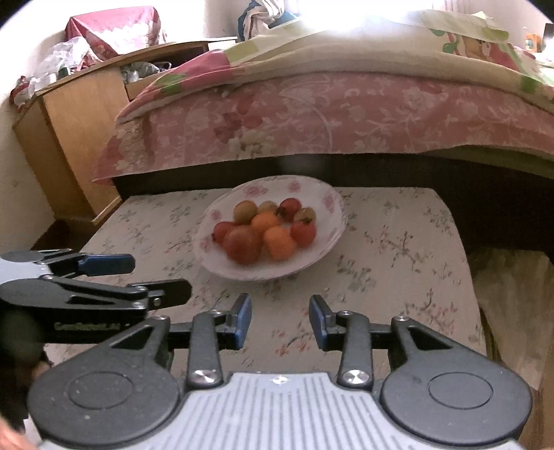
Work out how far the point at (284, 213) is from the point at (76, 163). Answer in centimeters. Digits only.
78.7
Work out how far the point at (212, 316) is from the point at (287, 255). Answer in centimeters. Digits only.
17.6
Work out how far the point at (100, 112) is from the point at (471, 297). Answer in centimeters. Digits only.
108.1
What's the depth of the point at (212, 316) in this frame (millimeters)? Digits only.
94
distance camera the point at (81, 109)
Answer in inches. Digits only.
23.5
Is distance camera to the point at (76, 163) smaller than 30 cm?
no
